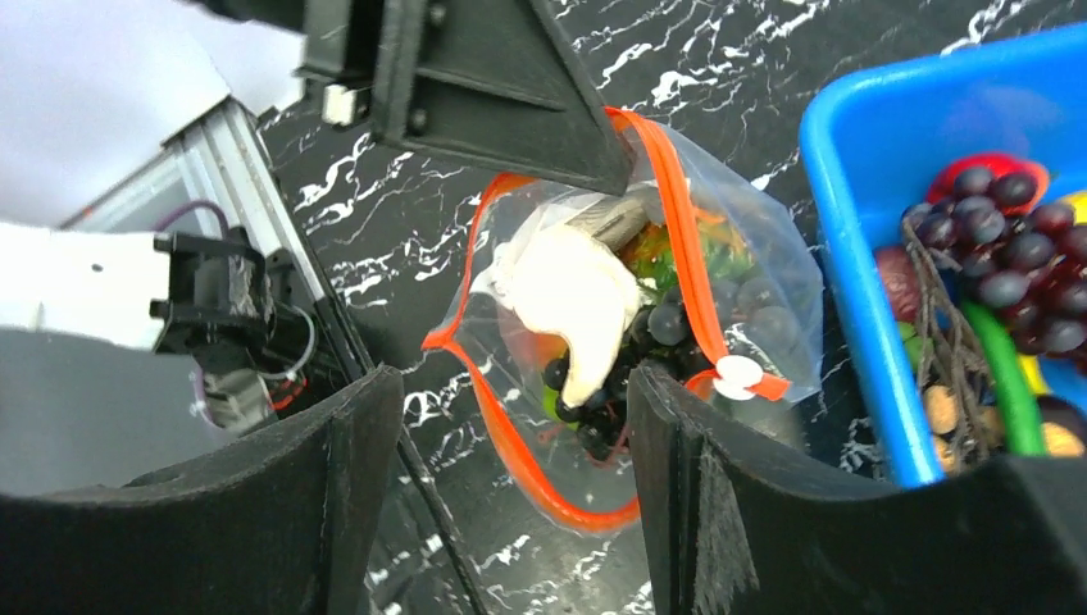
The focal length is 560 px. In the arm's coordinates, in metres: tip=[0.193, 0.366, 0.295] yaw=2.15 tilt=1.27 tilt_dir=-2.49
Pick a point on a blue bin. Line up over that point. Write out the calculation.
Blue bin: pixel (922, 112)
Spot straight below the gripper: (618, 477)
Offset right in the image ≈ 0.206 m
Offset up in the image ≈ 0.192 m
Image right, in the arm's axes = (cos(yaw), sin(yaw)) = (cos(2.15), sin(2.15)) = (-0.547, 0.837)
Image up, in the arm's axes = (-sin(yaw), cos(yaw)) = (-0.837, -0.547)
Move = offset right × image right + offset up × image up = 0.206 × (-0.547, 0.837) + 0.192 × (-0.837, -0.547) = (-0.273, 0.067) m
Goal = tip + move = (0.193, 0.366) + (-0.273, 0.067) = (-0.080, 0.433) m
Length of the move = √((-0.273)² + 0.067²) = 0.281 m
Already lined up (within 0.02 m)? 0.281 ≥ 0.02, so no
